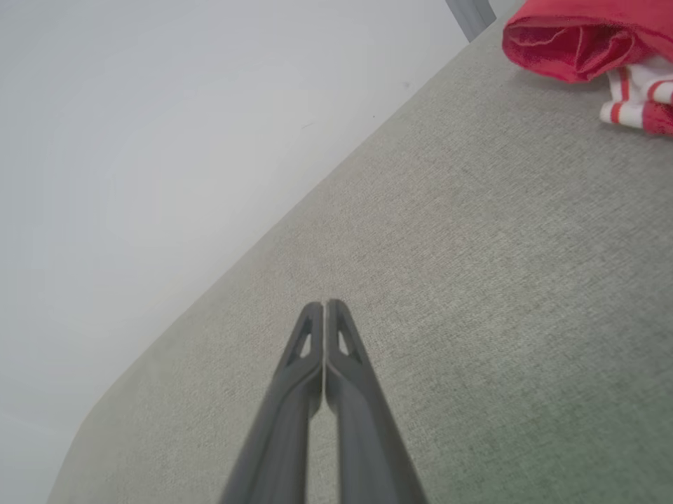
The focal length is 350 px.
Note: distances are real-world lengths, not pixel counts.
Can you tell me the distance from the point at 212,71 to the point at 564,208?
493 millimetres

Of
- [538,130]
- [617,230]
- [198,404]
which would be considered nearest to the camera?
[617,230]

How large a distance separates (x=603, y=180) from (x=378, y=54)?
17.82 inches

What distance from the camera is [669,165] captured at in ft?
0.49

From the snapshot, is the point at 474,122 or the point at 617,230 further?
the point at 474,122

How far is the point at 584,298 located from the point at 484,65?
23.8cm

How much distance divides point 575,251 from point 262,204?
0.52m

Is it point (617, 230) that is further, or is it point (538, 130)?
point (538, 130)

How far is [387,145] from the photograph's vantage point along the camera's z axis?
332mm

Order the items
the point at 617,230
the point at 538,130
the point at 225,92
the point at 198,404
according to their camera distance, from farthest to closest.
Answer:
1. the point at 225,92
2. the point at 198,404
3. the point at 538,130
4. the point at 617,230

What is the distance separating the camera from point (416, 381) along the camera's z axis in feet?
0.58

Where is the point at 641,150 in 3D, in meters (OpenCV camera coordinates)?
(0.141, -0.047, 0.161)

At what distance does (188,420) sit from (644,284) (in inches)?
13.02

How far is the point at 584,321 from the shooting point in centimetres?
14.2

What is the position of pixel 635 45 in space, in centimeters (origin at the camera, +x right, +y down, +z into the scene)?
(13.9, -9.7, 15.9)

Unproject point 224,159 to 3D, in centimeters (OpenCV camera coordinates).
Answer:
(-18.4, -15.2, 55.7)

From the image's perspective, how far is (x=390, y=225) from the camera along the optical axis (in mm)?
252

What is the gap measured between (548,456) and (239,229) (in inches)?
22.71

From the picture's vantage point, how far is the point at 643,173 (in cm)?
15.5

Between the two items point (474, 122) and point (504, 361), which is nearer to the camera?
point (504, 361)

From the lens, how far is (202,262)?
0.65 metres

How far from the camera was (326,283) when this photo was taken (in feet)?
0.87

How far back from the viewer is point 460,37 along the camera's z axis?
535mm
